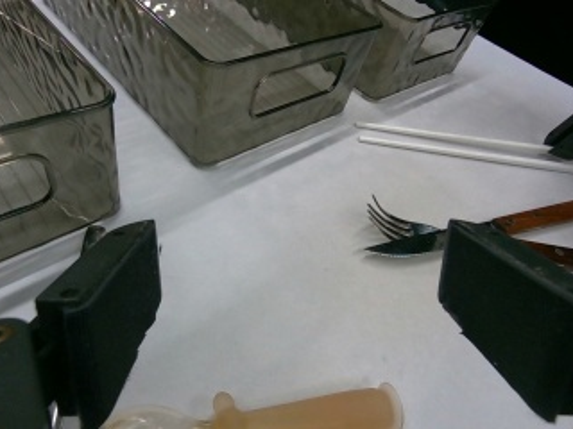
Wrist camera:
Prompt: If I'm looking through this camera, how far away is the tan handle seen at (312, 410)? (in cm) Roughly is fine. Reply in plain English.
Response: About 17cm.

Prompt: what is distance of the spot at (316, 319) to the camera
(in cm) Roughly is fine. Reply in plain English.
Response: 20cm from the camera.

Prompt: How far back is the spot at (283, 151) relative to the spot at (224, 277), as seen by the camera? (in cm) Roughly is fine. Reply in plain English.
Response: 8cm, approximately.

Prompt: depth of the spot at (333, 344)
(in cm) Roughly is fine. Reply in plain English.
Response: Around 20cm.

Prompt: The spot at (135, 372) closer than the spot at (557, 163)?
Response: Yes.

